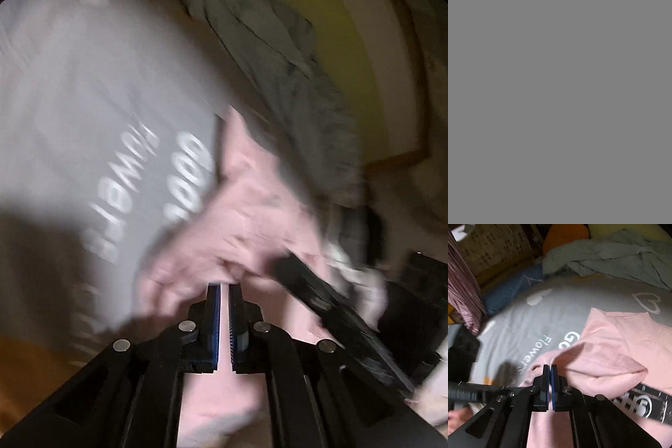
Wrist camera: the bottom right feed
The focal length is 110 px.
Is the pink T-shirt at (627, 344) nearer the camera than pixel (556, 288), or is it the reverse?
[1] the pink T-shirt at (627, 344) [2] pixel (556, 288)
1
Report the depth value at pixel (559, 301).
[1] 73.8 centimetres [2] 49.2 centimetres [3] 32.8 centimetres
3
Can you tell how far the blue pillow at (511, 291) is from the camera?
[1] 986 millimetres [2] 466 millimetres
2
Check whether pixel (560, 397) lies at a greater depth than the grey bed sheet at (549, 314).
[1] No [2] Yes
1
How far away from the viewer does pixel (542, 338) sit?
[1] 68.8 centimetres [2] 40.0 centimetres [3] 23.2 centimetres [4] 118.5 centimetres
3
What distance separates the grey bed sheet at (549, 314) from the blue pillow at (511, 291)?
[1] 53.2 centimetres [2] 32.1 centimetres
2
